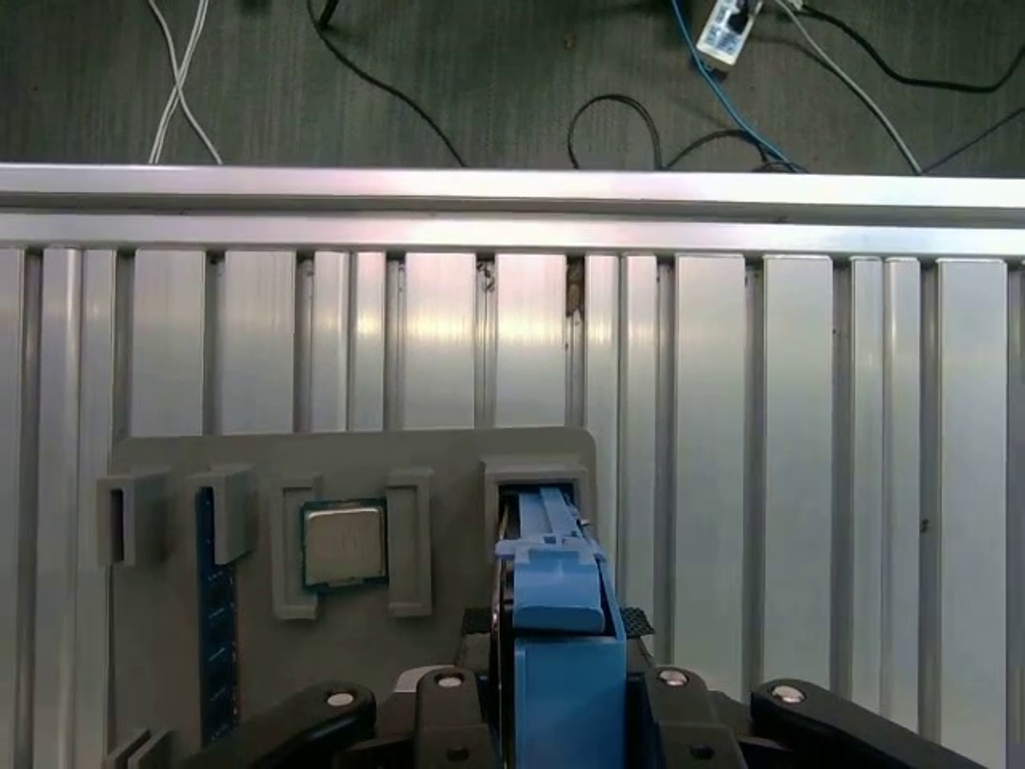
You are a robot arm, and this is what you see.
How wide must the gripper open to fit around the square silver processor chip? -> about 32 mm
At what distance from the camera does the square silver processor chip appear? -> about 260 mm
